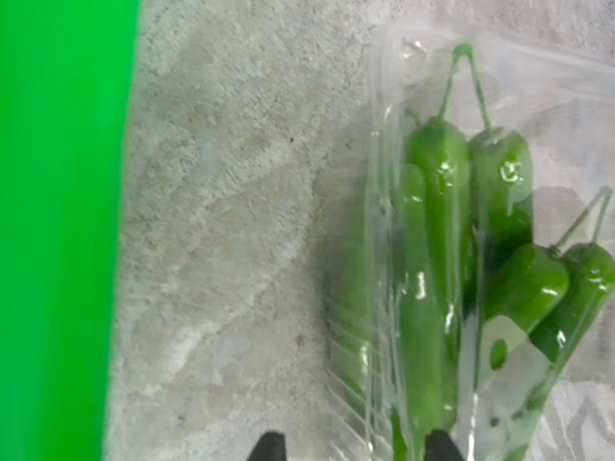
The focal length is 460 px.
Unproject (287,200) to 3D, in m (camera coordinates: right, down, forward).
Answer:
(-0.006, -0.011, 0.165)

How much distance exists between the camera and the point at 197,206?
153mm

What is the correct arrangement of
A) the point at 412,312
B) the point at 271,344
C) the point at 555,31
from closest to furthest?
1. the point at 412,312
2. the point at 271,344
3. the point at 555,31

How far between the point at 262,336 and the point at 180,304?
30 mm

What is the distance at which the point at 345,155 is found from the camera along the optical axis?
17.4cm

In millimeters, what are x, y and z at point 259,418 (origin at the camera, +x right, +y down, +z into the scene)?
(-15, 58, 164)

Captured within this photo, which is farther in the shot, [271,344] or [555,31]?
[555,31]

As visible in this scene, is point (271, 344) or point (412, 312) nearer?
point (412, 312)

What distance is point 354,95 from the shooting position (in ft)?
0.575

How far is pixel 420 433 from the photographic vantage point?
0.483ft

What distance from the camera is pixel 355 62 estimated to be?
175 mm

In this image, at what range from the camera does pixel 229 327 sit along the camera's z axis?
0.159m

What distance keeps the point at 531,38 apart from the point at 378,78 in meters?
0.100

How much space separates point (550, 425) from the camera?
0.223m

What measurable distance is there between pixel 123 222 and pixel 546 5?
224 millimetres

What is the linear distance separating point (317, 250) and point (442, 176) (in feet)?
0.179

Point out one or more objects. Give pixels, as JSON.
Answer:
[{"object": "small green peppers", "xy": [425, 267]}]

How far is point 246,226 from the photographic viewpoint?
0.160 meters
